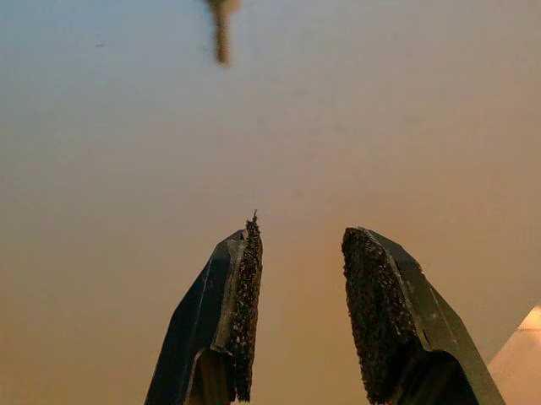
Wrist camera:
**Depth to pixel (185, 330), please. Reply in plain English.**
Roughly 7 centimetres from the viewpoint.

**Find how much deeper the hanging key at (221, 35) is than pixel (347, 263) in this image. Reply in plain English.**
10 centimetres, approximately.

**How far does pixel (447, 141) lie from the point of view of this shot? Reply in plain English.**
Maybe 26 centimetres.

**Quick one: depth of pixel (401, 329)? Reply in plain English.**
About 7 centimetres from the camera.

**Compared to pixel (215, 43), how much farther from the lens is pixel (363, 152)? Reply in plain English.**
By about 4 centimetres.

**What's the z-distance of pixel (155, 59) from the camera? Reply in plain English.**
Around 23 centimetres.

